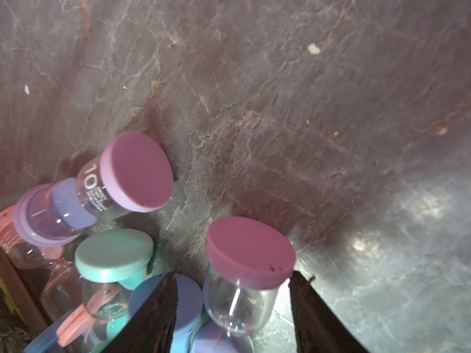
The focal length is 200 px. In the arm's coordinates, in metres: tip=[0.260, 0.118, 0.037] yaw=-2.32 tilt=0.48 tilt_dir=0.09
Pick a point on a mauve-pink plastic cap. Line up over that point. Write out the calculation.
Mauve-pink plastic cap: at (137, 174)
Where the gripper would land: (249, 253)
Gap right in the image ≈ -0.054 m
Gap up in the image ≈ 0.048 m
Image right, in the arm's axes = (cos(yaw), sin(yaw)) = (cos(-2.32), sin(-2.32)) = (-0.681, -0.732)
Image up, in the arm's axes = (-sin(yaw), cos(yaw)) = (0.732, -0.681)
Move = gap right × image right + gap up × image up = -0.054 × (-0.681, -0.732) + 0.048 × (0.732, -0.681) = (0.072, 0.007) m
Goal = tip + move = (0.260, 0.118) + (0.072, 0.007) = (0.332, 0.125) m
Distance to move = √(0.072² + 0.007²) = 0.072 m
Already lined up (within 0.02 m)? 0.072 ≥ 0.02, so no
